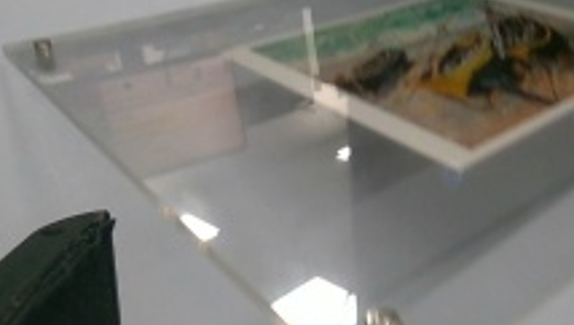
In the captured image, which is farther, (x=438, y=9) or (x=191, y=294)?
(x=438, y=9)

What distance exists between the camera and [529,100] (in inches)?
8.64

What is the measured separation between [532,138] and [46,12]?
0.810ft

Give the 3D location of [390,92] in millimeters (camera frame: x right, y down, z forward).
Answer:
(40, -26, 226)

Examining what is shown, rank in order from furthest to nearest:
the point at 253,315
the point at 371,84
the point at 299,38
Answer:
the point at 299,38
the point at 371,84
the point at 253,315

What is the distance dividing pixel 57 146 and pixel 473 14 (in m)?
0.213

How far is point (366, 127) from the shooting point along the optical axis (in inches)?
8.09

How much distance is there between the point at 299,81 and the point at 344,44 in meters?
0.044

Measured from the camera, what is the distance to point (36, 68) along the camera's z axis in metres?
0.267

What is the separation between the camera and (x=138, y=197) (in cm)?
22.2

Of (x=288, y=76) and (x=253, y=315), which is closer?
(x=253, y=315)

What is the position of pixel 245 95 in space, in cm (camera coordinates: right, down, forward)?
(-1.6, -2.6, 23.2)

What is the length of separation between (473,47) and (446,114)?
2.83 inches

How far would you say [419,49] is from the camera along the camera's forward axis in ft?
0.866

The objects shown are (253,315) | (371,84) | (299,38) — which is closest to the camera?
(253,315)

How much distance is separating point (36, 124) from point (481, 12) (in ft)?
0.738

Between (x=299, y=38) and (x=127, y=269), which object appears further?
(x=299, y=38)

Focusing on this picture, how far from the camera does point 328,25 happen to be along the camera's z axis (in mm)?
296

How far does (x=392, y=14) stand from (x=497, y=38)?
57 mm

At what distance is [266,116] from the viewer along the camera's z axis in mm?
217

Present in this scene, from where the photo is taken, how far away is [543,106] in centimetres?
21.5

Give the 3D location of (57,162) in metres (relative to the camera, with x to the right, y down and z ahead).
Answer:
(-0.091, 0.000, 0.231)

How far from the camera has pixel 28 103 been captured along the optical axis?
0.837ft
